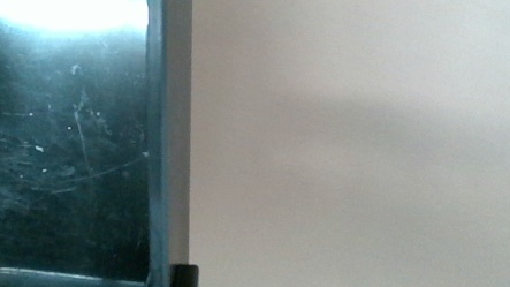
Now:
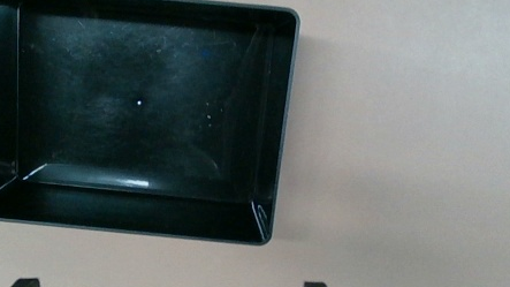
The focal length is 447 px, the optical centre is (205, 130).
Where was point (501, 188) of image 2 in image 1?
out of view
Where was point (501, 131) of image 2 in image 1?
out of view
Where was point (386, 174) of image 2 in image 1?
out of view
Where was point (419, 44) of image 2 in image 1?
out of view
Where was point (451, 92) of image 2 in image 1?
out of view
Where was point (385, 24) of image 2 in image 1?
out of view
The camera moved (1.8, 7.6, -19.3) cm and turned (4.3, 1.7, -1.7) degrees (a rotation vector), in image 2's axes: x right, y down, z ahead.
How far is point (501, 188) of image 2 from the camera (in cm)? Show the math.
In image 1: out of view, so can't triangulate
Depth ≈ 54.2 cm
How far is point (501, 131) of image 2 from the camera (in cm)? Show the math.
In image 1: out of view, so can't triangulate
Depth ≈ 52.9 cm
